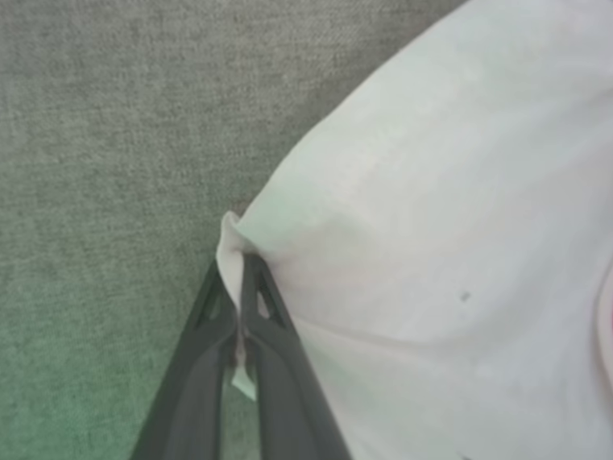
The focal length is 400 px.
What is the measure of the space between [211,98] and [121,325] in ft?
0.184

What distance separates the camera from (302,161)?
3.52 inches

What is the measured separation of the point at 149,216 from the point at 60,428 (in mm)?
55

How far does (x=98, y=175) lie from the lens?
0.083 meters

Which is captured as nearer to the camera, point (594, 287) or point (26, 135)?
point (26, 135)

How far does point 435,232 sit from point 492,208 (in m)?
0.016

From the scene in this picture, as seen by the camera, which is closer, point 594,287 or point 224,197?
point 224,197

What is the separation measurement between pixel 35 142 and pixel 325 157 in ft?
0.216

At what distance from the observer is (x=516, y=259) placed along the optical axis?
0.349 ft

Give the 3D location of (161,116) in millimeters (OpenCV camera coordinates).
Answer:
(-32, -26, 85)

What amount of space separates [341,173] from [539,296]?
61 millimetres

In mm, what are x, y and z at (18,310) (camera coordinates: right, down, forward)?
(-65, 19, 82)

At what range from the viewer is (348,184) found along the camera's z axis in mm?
92

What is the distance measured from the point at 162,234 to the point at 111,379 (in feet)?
0.118

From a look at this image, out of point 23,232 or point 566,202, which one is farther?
point 566,202

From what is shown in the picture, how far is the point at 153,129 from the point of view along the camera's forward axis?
84 millimetres

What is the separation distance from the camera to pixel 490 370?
109 millimetres

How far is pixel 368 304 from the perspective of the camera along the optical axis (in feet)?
0.324

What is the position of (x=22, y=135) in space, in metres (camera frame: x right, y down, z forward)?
(-0.063, -0.021, 0.079)

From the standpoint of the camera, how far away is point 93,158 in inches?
3.24

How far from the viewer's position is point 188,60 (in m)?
0.085
